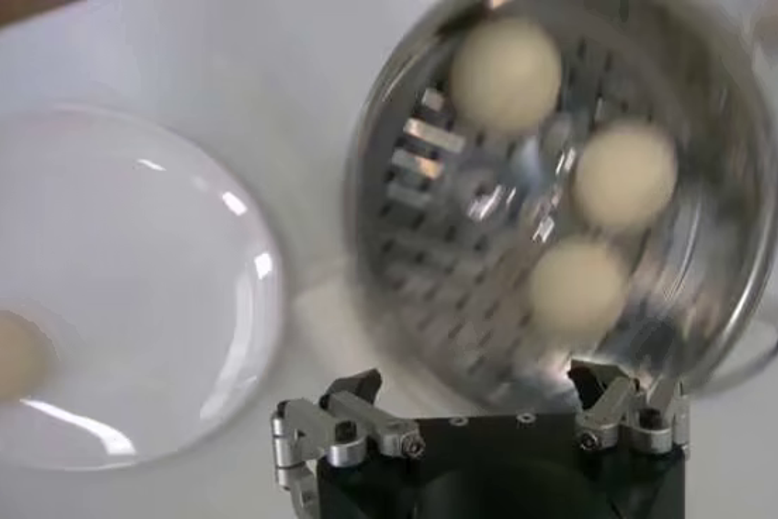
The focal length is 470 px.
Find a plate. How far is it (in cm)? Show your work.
Location: (140, 264)
Edge pixels: (140, 120), (140, 463)
Size in pixels = 463 - 120 = 343 px
Real size: about 32.1 cm
Distance from the camera = focal length * real size / size in pixels = 470 * 32.1 / 343 = 44.0 cm
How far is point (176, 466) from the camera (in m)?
0.463
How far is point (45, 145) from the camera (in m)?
0.383
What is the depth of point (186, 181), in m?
0.413
